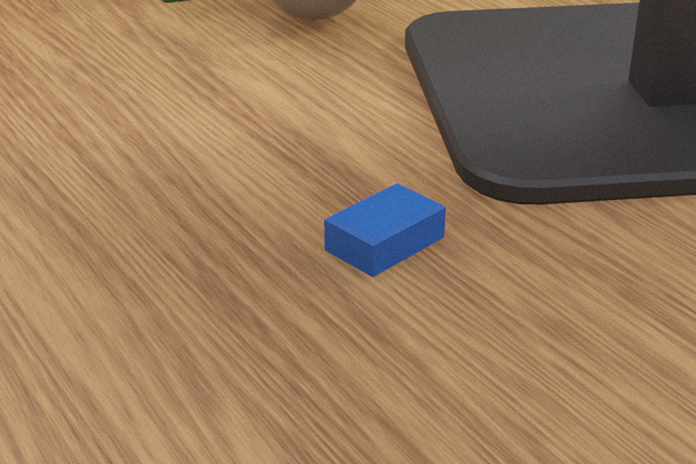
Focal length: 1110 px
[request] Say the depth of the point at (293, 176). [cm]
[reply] 41.0 cm
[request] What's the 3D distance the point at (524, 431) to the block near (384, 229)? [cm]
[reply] 8.7 cm
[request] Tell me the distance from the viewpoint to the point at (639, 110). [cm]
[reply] 43.4 cm
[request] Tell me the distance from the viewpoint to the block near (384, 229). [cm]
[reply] 35.2 cm
